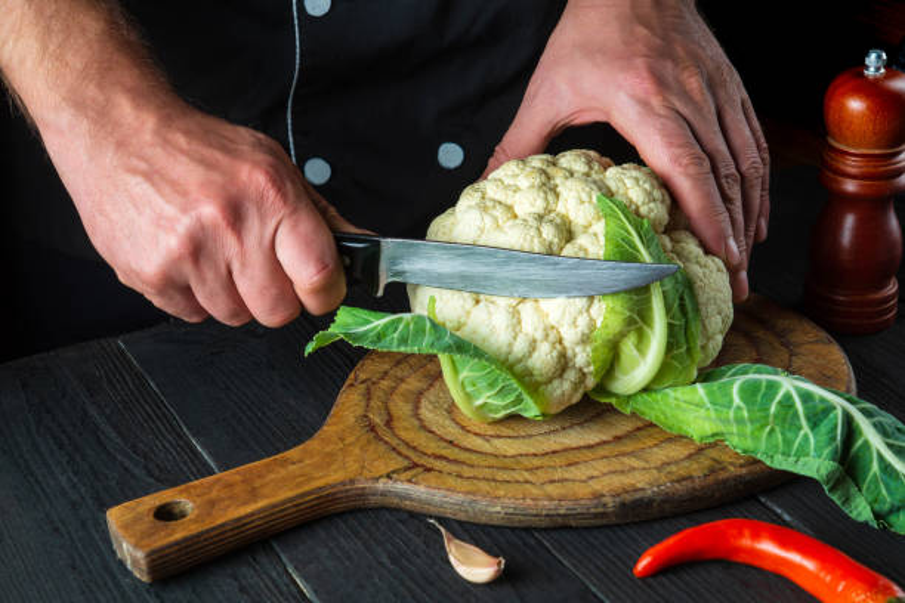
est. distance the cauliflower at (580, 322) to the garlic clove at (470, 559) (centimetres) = 12.5
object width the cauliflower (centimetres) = 13.7
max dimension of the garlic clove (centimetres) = 3.6
